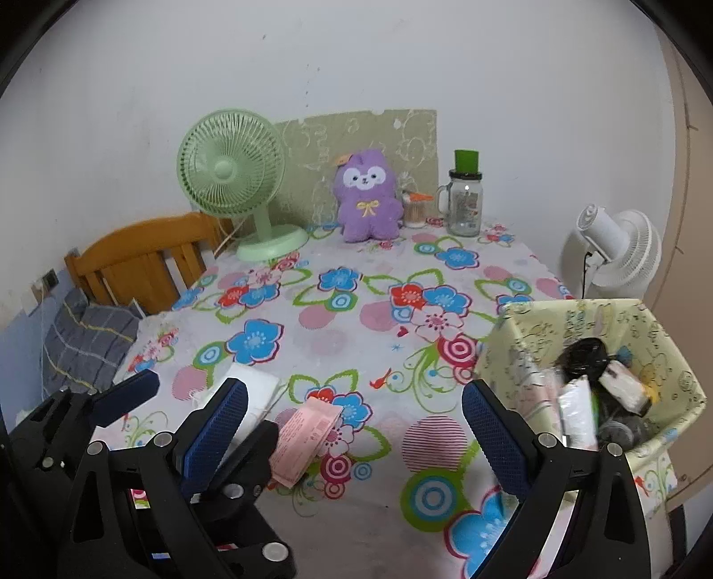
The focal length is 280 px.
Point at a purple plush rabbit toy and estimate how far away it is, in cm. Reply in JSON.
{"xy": [365, 184], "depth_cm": 53.2}
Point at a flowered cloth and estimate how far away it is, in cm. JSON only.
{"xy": [379, 330], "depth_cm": 33.8}
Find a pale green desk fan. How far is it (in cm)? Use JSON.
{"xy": [231, 155], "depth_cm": 38.4}
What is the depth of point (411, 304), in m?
0.375
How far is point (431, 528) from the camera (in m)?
0.149
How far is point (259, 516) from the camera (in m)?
0.065
